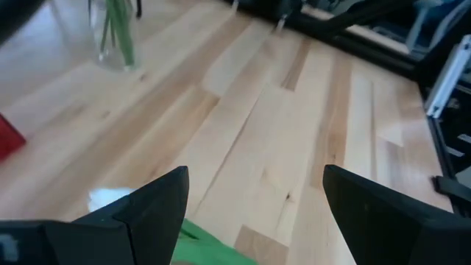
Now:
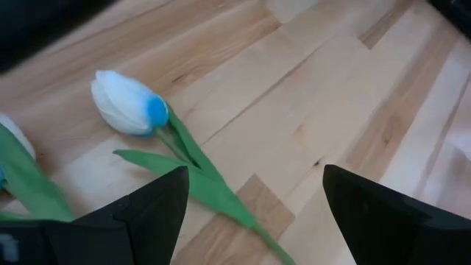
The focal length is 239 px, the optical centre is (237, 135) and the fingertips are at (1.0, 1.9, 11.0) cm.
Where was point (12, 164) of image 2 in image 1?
out of view
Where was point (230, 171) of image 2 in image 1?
[222, 230]
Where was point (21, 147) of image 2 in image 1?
out of view
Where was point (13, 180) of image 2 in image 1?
out of view
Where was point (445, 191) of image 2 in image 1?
[393, 177]
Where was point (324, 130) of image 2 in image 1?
[284, 167]
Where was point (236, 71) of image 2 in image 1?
[197, 149]
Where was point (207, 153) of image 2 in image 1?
[198, 224]
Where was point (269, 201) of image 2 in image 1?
[263, 242]
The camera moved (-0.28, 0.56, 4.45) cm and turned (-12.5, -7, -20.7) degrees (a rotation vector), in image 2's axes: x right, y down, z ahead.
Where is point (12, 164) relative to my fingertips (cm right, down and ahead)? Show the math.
Same point in image 1: out of view, so can't triangulate
Depth ≈ 12.2 cm
Right of the camera = (x - centre x) · depth / focal length = (12 - 237) · 12.2 / 239 = -11.5 cm
Down from the camera = (y - centre y) · depth / focal length = (164 - 135) · 12.2 / 239 = 1.5 cm
Offset = (right, down, depth) - fingertips = (-11.5, 1.5, 12.2) - (1.0, 1.9, 11.0) = (-12.5, -0.4, 1.2) cm
If I closed now, would that point be between the fingertips? no
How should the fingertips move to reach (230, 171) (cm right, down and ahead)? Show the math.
Same point in image 1: (222, 230)
Lens distortion: small
Without the rotation = (222, 230) rotated by (12.5, 7, 20.7) degrees = (229, 169)
Disparity in y = 169 - 171 = -2 px, too small to triangulate
Depth ≈ 18.1 cm
Right of the camera = (x - centre x) · depth / focal length = (230 - 237) · 18.1 / 239 = -0.5 cm
Down from the camera = (y - centre y) · depth / focal length = (171 - 135) · 18.1 / 239 = 2.7 cm
Offset = (right, down, depth) - fingertips = (-0.5, 2.7, 18.1) - (1.0, 1.9, 11.0) = (-1.5, 0.8, 7.1) cm
If I closed now, would that point be between the fingertips? no
